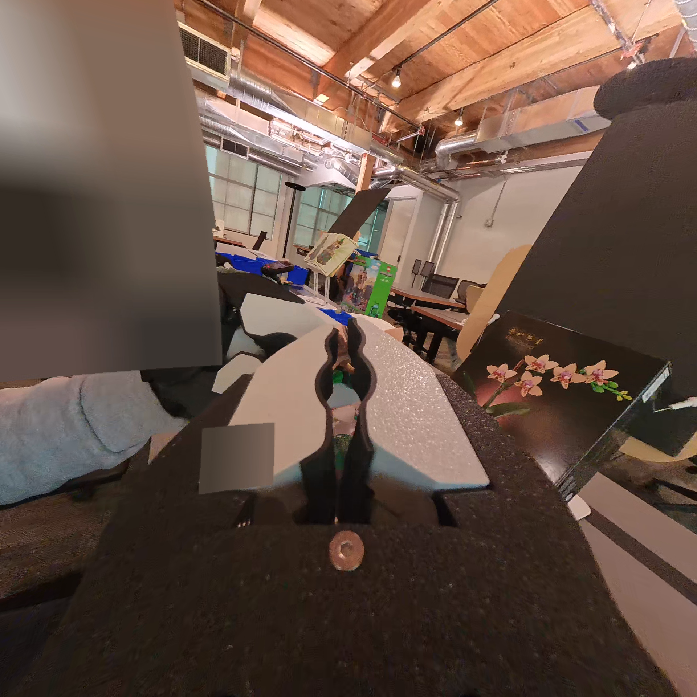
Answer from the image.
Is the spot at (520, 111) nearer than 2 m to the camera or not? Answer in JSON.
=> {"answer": false}
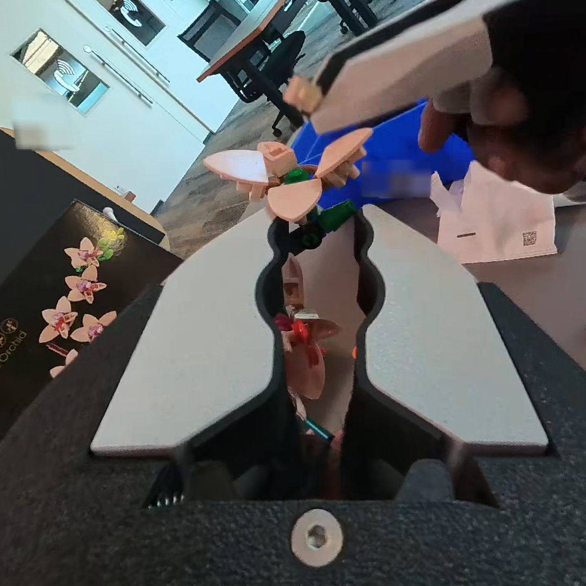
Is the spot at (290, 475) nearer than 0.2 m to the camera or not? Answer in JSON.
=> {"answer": false}
